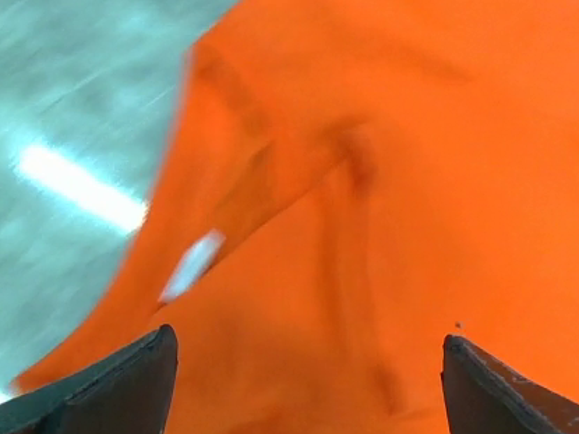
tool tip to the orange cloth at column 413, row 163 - 0.18 metres
